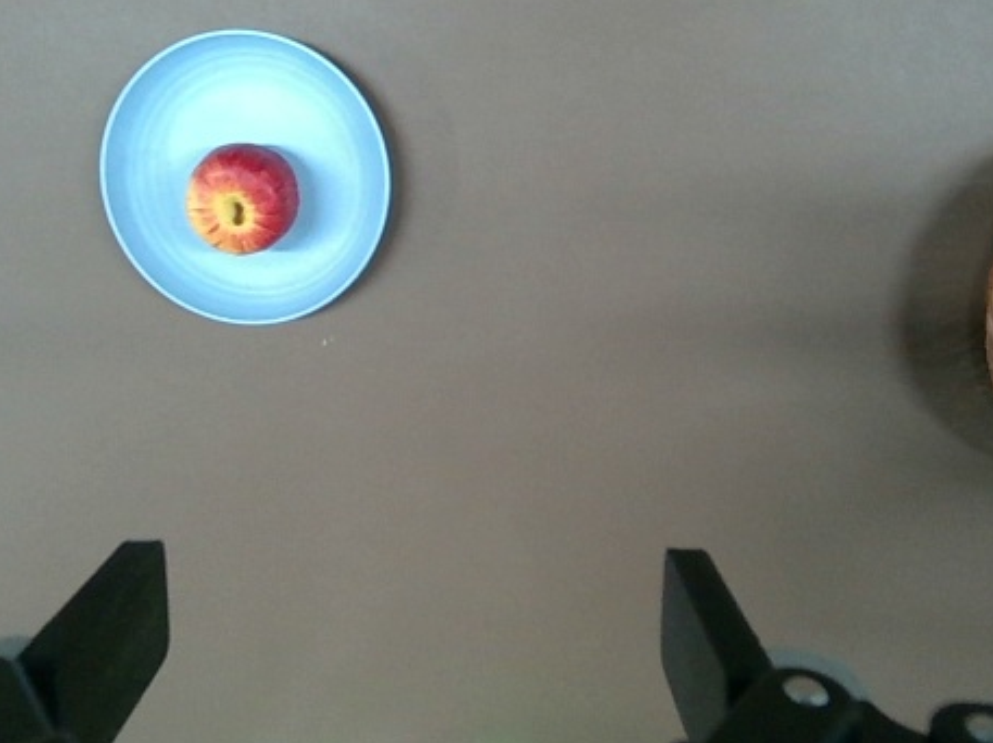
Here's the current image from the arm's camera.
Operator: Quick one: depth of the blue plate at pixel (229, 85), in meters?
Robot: 0.571 m
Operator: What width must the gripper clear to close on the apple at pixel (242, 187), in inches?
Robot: 2.7 in
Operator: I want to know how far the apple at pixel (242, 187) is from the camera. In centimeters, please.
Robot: 52.5 cm
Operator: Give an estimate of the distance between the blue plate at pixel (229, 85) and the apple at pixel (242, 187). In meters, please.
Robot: 0.090 m
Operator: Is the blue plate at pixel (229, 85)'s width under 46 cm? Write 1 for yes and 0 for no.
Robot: 1
